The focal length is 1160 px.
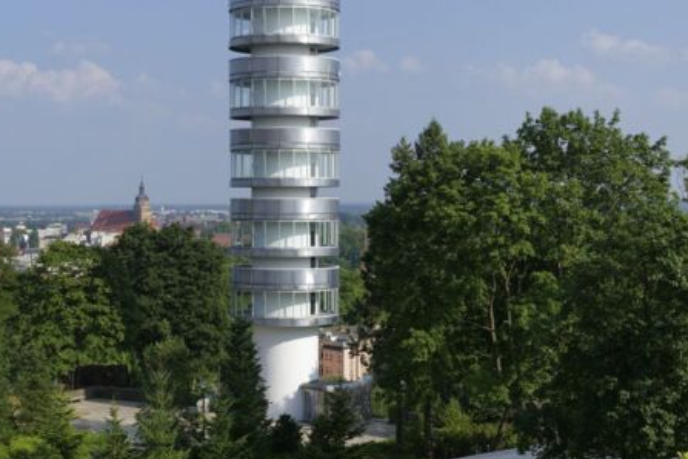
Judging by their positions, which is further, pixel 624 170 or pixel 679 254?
pixel 624 170

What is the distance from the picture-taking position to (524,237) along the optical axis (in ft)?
99.3

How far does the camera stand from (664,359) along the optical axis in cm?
1779

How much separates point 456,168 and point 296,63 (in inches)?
431

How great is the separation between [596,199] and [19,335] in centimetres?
2141

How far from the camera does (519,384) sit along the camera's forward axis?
1161 inches

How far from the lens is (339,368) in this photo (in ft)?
239

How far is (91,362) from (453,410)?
19070mm

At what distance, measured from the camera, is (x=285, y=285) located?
132ft

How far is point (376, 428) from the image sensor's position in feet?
140

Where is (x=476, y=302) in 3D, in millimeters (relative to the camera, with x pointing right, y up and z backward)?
(3448, -1916, -30402)

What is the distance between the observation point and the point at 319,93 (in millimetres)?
40426

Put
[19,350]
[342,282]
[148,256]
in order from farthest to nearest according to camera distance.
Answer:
[342,282] → [148,256] → [19,350]

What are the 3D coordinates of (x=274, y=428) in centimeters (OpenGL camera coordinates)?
(-200, -578, -3325)

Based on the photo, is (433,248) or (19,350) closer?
(433,248)

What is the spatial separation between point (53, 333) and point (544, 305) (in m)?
24.7

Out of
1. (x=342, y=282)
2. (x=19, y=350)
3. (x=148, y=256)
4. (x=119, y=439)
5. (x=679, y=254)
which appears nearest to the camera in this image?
(x=679, y=254)

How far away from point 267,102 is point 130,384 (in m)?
19.4

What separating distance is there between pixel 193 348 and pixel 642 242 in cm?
3332

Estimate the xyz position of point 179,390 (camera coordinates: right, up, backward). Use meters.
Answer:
(-5.09, -4.97, -35.36)

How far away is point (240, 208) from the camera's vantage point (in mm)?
40534

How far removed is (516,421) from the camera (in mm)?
19537

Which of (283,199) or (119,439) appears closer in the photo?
(119,439)
